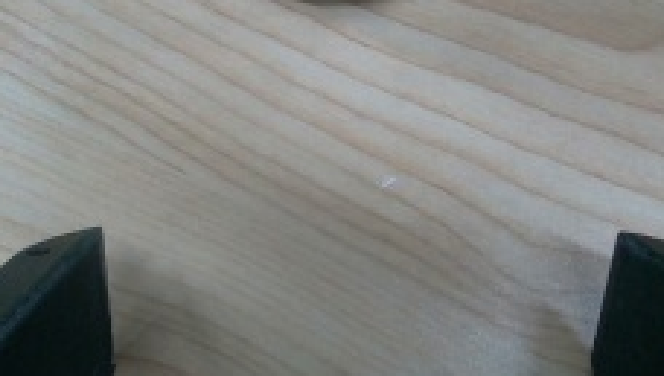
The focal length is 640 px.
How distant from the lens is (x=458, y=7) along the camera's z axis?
14.5 cm

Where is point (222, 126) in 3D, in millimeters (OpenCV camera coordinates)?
(-21, -12, 124)

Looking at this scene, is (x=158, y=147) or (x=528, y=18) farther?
(x=528, y=18)

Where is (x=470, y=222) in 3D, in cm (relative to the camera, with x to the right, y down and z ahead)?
(2.5, 0.6, 11.5)

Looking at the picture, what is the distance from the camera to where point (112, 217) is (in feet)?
0.37

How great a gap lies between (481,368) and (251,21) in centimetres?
8.6

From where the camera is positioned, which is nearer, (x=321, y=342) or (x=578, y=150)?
(x=321, y=342)

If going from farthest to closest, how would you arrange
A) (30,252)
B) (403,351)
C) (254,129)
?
(254,129)
(403,351)
(30,252)

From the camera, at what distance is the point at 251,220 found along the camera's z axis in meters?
0.11

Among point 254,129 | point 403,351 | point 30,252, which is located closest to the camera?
point 30,252

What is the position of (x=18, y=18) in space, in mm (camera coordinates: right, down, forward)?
(-69, -37, 138)

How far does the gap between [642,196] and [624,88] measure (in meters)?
0.03

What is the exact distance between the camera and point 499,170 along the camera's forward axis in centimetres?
12.2

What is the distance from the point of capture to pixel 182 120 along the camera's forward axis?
12.4cm

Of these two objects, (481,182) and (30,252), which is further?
(481,182)

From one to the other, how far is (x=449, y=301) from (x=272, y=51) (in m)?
0.07

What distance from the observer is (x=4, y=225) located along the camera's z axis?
110 mm

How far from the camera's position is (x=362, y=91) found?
0.429 feet

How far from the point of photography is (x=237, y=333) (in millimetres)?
102

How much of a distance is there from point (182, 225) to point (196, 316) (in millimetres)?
18

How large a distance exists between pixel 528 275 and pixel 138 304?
6.7 centimetres

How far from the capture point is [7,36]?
135 mm
